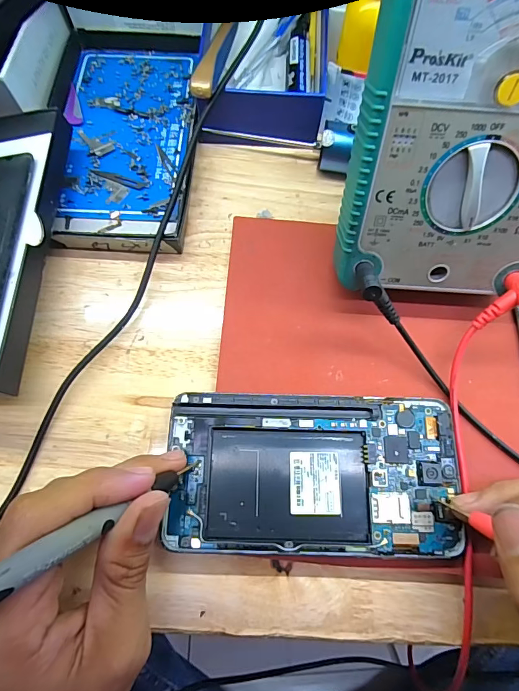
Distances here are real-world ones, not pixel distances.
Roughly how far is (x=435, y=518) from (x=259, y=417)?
10.0 centimetres

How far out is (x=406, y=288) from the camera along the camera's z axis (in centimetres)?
22.0

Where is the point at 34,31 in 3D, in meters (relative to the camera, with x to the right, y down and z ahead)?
(-0.147, -0.206, 0.262)

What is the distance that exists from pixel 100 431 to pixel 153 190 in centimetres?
15.4

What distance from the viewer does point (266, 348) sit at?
0.750 feet

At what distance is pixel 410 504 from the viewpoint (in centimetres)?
19.9

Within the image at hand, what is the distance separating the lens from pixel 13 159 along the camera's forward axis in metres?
0.25

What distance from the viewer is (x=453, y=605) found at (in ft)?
0.65

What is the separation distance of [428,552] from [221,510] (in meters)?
0.10

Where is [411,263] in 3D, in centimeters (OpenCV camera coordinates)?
(7.9, -4.3, 21.0)

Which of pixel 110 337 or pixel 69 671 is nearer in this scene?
pixel 69 671

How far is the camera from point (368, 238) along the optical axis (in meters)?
0.20

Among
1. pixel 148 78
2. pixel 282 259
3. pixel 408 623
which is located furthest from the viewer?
pixel 148 78

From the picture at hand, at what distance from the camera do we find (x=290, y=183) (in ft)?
0.91

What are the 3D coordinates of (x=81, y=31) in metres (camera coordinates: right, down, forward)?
(-0.132, -0.233, 0.297)

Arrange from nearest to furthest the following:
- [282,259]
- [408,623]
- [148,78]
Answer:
1. [408,623]
2. [282,259]
3. [148,78]

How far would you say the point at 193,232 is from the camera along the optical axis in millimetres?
261

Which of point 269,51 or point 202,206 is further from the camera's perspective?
point 269,51

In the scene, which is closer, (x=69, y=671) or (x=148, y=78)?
(x=69, y=671)

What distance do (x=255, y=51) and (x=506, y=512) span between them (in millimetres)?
331

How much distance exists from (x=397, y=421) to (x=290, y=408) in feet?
0.19

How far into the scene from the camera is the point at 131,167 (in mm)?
266

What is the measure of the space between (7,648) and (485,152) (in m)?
0.25
